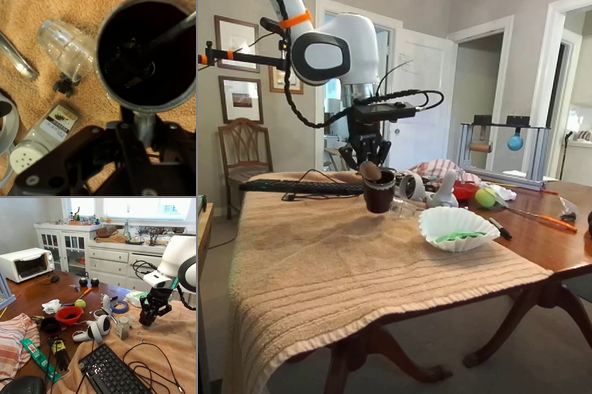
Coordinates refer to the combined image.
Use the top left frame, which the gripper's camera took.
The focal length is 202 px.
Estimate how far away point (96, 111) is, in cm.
27.0
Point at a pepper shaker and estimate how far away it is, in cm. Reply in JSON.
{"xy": [49, 132], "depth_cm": 21.2}
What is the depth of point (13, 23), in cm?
24.6
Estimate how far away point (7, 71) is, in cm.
27.1
